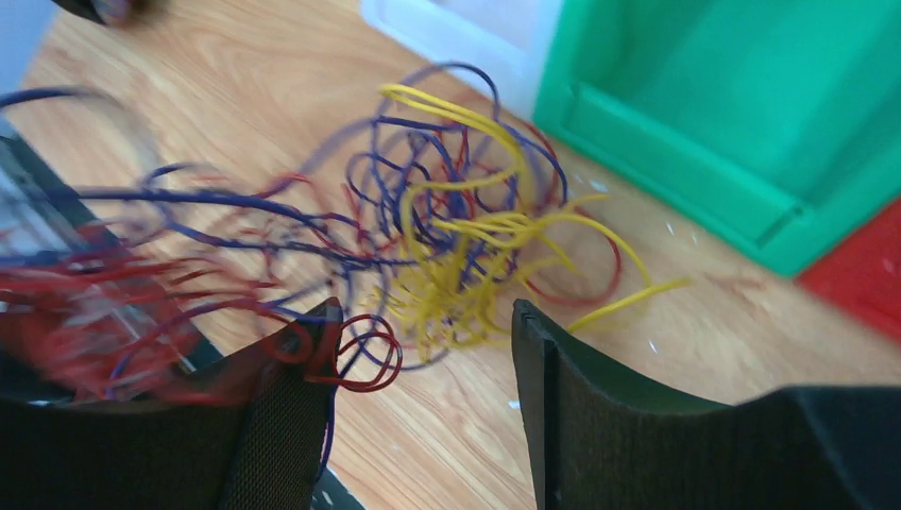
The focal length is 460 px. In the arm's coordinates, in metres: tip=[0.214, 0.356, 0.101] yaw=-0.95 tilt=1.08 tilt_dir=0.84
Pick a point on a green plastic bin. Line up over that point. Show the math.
Green plastic bin: at (727, 98)
Going straight down, the gripper lands at: (500, 318)
Error right in the picture ≈ 0.109 m
Error up in the picture ≈ 0.099 m
Picture right, in the arm's axes = (cos(yaw), sin(yaw)) = (cos(-0.95), sin(-0.95)) = (0.582, -0.813)
Picture up, in the arm's axes = (-sin(yaw), cos(yaw)) = (0.813, 0.582)
Move = error right * picture right + error up * picture up = 0.109 * (0.582, -0.813) + 0.099 * (0.813, 0.582) = (0.144, -0.031) m
Target = tip + move = (0.214, 0.356) + (0.144, -0.031) = (0.358, 0.325) m
Distance to move = sqrt(0.144^2 + (-0.031)^2) = 0.147 m
Lined up to begin with (within 0.02 m)? 0.147 >= 0.02, so no
